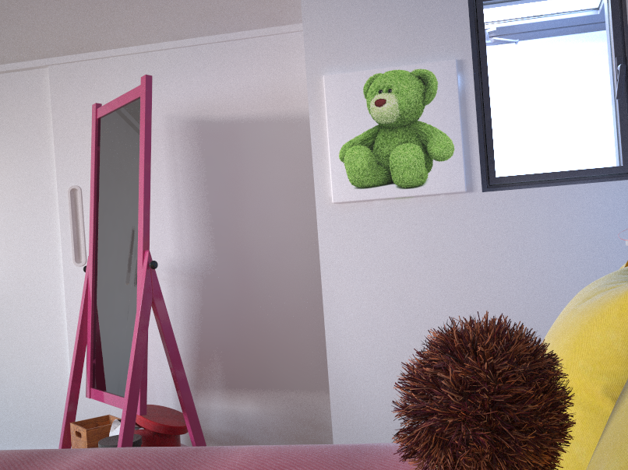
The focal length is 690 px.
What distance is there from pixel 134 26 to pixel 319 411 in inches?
67.3

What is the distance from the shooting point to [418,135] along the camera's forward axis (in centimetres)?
232

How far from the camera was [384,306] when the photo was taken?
236cm

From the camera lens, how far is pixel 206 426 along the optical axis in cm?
284

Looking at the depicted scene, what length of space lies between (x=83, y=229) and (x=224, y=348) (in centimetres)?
80

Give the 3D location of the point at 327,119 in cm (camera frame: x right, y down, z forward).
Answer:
(5, -40, 238)

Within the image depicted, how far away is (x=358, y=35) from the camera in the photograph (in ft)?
7.81

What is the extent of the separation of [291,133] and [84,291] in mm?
1024

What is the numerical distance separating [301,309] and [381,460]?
155 centimetres

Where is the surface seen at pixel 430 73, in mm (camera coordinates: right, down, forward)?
(388, -539, 2319)

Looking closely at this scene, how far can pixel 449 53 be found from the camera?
7.63 ft

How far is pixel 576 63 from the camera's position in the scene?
231cm

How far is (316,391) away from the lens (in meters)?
2.77

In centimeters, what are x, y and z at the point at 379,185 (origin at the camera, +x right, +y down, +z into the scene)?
(22, -17, 234)

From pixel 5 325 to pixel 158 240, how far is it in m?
0.82

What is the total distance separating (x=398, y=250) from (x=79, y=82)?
1.60m

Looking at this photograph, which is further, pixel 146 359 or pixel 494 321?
pixel 146 359

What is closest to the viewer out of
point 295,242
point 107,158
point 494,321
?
point 494,321

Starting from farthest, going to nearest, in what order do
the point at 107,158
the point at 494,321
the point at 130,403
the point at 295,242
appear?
1. the point at 295,242
2. the point at 107,158
3. the point at 130,403
4. the point at 494,321

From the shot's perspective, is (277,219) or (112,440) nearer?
(112,440)

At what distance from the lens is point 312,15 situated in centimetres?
241

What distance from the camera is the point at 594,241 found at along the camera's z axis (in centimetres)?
224

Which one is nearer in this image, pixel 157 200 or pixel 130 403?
pixel 130 403
